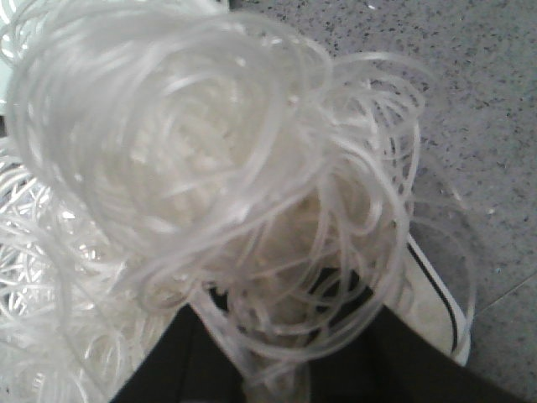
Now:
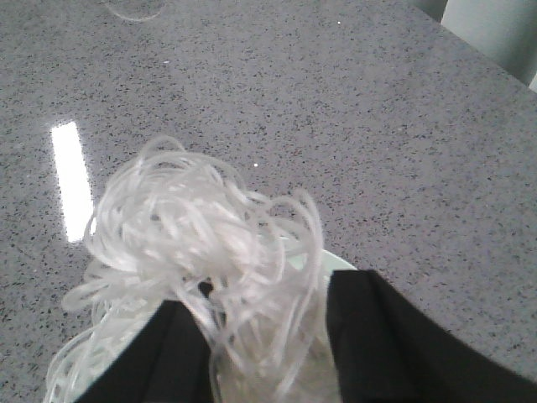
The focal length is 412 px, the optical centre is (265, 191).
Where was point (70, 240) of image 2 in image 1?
out of view
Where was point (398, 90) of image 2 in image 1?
out of view
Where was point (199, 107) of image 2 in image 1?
out of view
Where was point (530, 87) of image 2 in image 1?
out of view
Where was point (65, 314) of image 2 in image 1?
out of view
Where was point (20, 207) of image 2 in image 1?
out of view
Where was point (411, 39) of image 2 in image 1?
out of view
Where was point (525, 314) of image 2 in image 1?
out of view
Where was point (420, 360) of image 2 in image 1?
on the gripper
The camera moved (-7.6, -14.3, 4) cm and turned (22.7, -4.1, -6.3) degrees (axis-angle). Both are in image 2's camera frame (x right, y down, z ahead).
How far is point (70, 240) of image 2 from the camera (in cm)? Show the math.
In image 1: out of view, so can't triangulate
Estimated depth ≈ 29.7 cm
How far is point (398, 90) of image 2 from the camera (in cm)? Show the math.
In image 1: out of view, so can't triangulate
Estimated depth ≈ 39.9 cm
